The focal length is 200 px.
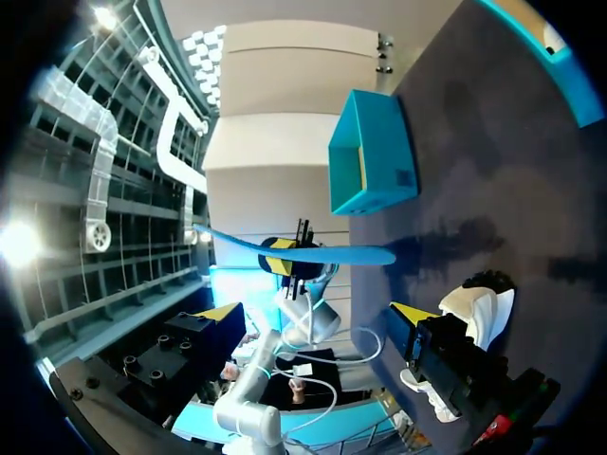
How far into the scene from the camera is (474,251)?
266 millimetres

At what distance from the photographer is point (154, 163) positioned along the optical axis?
12.239ft

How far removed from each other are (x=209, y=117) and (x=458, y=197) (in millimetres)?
7054

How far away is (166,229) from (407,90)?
22.108 feet

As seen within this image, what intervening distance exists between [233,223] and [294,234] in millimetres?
629

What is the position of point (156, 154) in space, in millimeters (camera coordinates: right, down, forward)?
(-4037, -2004, 3545)

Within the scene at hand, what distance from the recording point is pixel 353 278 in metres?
0.963

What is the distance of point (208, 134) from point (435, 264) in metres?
7.034

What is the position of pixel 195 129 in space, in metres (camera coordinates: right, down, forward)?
(-3.794, -3.264, 4.810)

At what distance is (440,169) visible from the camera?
34.3 cm

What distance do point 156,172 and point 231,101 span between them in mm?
4329

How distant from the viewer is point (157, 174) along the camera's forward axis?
4.176m

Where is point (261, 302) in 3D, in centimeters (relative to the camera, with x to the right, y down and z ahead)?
(-51.0, 64.1, 171.2)

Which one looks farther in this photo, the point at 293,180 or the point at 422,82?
the point at 293,180

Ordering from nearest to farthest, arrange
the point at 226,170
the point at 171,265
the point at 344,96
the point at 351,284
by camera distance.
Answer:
the point at 351,284 → the point at 226,170 → the point at 344,96 → the point at 171,265

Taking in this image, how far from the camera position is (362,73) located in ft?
5.473

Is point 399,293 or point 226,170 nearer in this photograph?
point 399,293

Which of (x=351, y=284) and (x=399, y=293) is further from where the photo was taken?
(x=351, y=284)

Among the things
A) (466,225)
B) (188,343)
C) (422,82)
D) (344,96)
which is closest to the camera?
(188,343)

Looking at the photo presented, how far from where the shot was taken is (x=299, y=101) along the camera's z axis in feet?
5.927

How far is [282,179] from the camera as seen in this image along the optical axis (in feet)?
5.632

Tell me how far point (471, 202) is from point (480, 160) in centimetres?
7.6

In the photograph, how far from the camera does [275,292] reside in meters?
1.717
